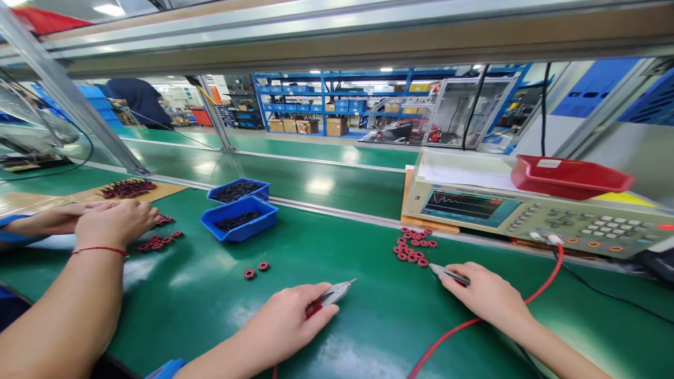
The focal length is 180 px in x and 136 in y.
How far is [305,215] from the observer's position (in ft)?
1.57

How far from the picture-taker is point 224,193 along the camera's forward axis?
20.61 inches

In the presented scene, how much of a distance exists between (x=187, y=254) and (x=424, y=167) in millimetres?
592

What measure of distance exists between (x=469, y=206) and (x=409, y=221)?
13.4 cm

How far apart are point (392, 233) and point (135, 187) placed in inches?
33.37

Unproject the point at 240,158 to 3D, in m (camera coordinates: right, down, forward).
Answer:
(-0.600, -0.256, 1.150)

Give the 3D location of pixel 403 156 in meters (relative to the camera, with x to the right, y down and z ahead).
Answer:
(0.477, -0.315, 1.292)

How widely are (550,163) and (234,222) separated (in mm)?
715

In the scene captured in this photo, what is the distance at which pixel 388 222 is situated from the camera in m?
0.45

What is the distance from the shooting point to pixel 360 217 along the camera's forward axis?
0.48m

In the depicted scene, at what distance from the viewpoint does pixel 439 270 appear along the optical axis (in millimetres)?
313

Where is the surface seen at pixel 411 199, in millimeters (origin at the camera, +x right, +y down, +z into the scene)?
(174, 30, 415)

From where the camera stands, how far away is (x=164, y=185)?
64.6cm

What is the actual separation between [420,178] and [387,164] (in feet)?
4.00

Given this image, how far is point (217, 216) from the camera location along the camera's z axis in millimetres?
426

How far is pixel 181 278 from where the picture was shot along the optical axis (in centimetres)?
31.5

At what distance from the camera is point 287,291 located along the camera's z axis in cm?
21.0

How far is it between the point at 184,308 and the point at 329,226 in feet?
0.97
